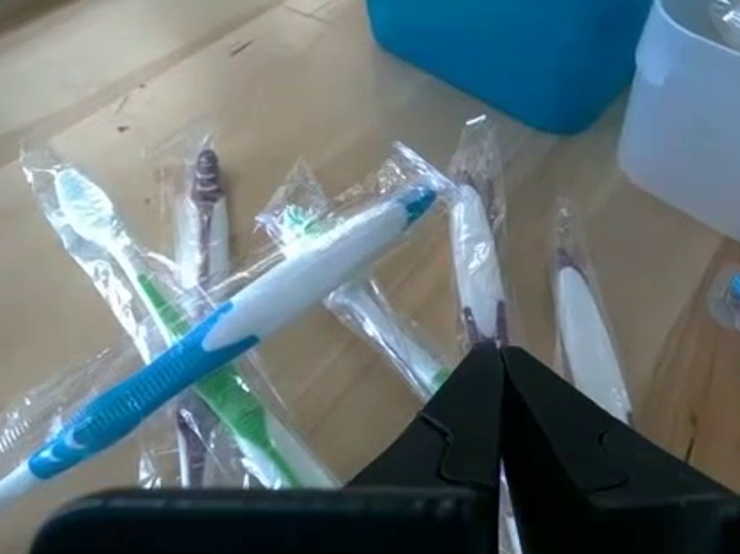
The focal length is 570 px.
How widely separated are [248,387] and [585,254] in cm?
11.8

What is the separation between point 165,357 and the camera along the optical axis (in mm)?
150

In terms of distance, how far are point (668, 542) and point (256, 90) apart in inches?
9.57

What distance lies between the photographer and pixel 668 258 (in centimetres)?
19.3

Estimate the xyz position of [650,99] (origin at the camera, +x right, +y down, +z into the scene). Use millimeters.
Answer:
(92, -59, 179)

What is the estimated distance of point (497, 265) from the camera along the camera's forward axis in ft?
0.612

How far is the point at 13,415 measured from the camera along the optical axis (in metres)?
0.147

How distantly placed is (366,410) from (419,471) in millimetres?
106

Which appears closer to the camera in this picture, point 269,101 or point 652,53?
point 652,53

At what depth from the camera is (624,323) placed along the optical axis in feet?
0.590

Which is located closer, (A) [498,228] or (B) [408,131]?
(A) [498,228]

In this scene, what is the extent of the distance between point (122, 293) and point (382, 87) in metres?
0.140

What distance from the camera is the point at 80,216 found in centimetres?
18.2

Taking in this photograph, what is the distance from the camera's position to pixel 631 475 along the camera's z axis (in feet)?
0.187

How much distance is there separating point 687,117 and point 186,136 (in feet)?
0.603

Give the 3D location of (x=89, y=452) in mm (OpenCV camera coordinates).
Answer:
(-68, 43, 149)

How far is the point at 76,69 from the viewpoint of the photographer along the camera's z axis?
0.261 metres

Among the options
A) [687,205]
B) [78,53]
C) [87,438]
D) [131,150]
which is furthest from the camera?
[78,53]

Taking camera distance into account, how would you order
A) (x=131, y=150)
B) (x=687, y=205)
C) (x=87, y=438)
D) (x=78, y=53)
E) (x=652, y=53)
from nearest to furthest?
(x=87, y=438) → (x=652, y=53) → (x=687, y=205) → (x=131, y=150) → (x=78, y=53)

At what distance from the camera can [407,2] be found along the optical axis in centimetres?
23.0

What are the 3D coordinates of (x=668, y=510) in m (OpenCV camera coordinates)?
(0.021, 0.017, 0.038)

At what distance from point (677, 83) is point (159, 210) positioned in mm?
177

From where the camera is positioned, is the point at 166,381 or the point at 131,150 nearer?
the point at 166,381
